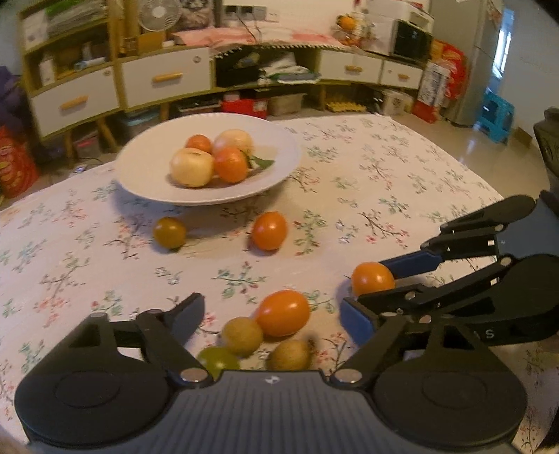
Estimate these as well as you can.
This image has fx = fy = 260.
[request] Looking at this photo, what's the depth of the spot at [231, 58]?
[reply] 36.0 inches.
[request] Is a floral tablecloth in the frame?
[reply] Yes.
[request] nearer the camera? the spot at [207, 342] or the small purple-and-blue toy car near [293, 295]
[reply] This photo doesn't show any small purple-and-blue toy car.
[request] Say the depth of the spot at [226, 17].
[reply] 38.0 inches.
